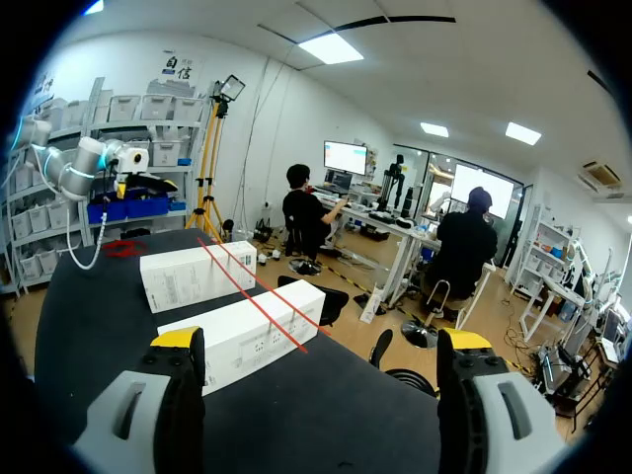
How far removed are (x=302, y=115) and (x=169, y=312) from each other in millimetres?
3310

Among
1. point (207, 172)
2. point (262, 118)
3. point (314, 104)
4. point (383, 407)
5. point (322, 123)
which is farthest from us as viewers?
point (322, 123)

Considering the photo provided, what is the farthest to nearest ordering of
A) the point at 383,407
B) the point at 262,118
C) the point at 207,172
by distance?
the point at 262,118, the point at 207,172, the point at 383,407

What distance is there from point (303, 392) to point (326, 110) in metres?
3.861

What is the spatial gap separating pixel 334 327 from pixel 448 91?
315.3 cm

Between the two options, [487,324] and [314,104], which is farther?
[314,104]

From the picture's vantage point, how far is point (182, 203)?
5.421 ft

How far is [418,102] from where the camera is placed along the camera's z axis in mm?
2622

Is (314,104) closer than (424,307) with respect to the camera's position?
No

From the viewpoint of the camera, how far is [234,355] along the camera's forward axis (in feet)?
0.780

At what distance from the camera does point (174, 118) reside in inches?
49.09

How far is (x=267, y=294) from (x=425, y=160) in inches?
235.30

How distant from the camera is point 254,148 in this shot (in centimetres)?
251.0

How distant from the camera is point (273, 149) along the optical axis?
2748 millimetres

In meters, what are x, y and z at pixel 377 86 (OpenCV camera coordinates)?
(0.890, -2.455, 2.531)

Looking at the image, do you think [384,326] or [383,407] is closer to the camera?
[383,407]

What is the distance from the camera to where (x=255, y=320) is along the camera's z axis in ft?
0.877

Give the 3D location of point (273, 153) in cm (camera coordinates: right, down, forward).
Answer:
(-70.0, -127.6, 277.0)

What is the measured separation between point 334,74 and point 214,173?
2282 mm

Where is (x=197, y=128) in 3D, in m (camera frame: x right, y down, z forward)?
(-1.303, -1.192, 1.677)

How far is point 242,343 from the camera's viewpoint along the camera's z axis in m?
0.243

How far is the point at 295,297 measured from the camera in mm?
339

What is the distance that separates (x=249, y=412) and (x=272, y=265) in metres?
2.057
